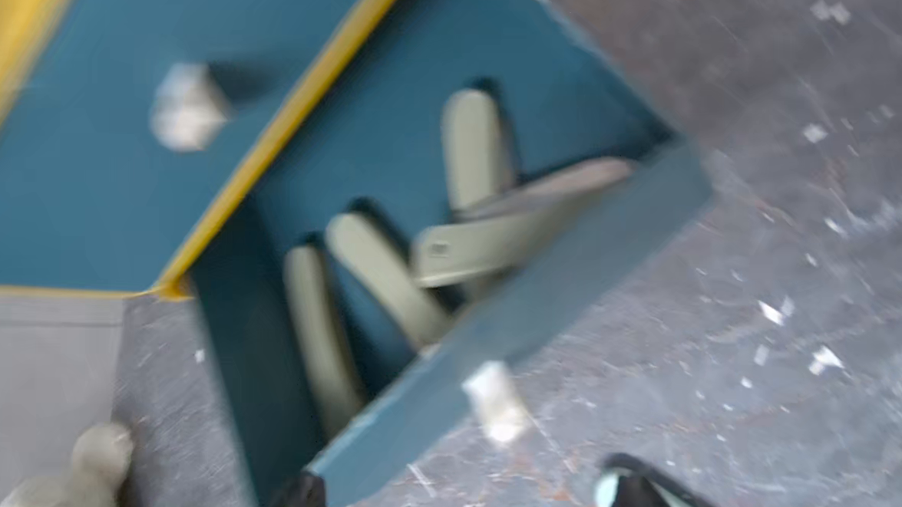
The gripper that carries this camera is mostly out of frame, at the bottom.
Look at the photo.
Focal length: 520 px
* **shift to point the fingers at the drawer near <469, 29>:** 0.2 inches left, 1.9 inches up.
